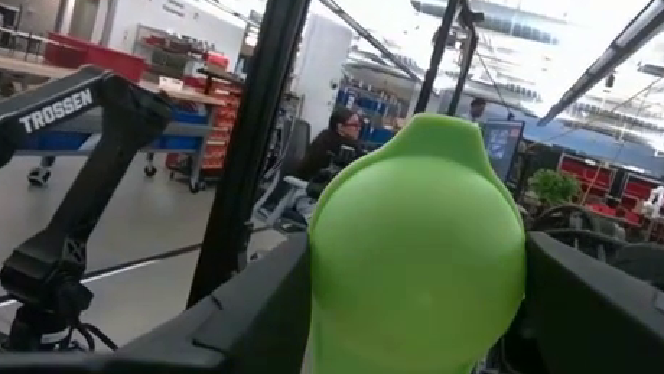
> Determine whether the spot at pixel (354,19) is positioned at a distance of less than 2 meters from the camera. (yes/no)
no
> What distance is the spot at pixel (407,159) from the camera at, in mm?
100 millimeters
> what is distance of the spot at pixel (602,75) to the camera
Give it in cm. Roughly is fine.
464 centimeters
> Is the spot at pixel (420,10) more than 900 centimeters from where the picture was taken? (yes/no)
no
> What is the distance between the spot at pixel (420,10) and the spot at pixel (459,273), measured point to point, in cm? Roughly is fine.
546 centimeters
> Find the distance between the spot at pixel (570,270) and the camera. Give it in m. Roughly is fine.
0.08 meters
